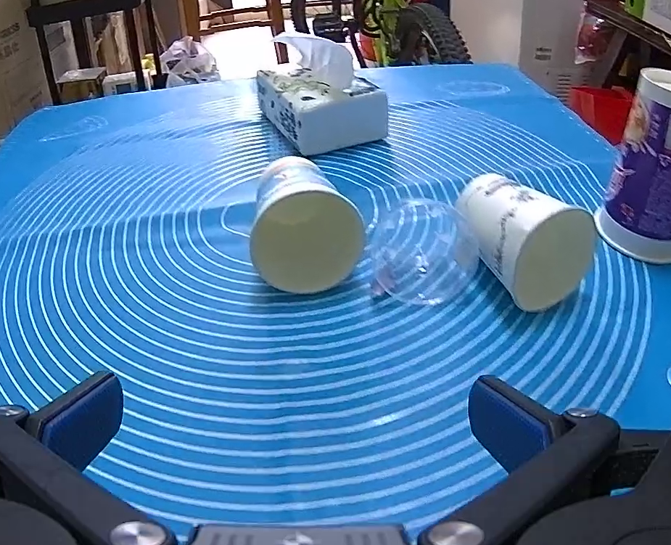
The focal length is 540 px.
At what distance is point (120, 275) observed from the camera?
35.6 centimetres

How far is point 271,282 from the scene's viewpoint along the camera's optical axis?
32.7cm

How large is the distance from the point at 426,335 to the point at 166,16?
2.04 meters

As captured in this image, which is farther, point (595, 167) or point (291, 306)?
point (595, 167)

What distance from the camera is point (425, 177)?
17.60 inches

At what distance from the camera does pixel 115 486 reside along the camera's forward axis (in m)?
0.23

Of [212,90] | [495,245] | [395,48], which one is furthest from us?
[395,48]

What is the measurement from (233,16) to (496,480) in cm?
262.7

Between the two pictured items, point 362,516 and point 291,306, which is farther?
point 291,306

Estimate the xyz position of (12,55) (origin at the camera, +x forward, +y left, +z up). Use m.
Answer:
(0.784, 0.569, 0.383)

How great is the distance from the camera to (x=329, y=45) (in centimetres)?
45.7

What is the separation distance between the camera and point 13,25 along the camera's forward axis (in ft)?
2.52

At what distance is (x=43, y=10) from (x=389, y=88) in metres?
0.60

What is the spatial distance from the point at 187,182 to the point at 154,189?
0.03 m

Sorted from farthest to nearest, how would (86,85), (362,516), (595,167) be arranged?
(86,85) → (595,167) → (362,516)

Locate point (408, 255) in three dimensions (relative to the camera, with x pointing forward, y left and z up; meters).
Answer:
(0.357, -0.048, 0.011)

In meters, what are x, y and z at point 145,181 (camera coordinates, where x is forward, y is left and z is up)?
(0.465, 0.171, 0.082)

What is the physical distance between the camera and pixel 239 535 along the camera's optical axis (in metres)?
0.06

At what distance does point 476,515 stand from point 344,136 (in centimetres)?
44.6

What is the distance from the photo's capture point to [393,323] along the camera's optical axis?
0.32 meters

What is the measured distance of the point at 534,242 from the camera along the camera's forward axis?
0.29 m

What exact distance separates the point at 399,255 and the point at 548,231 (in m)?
0.10

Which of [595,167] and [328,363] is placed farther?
[595,167]
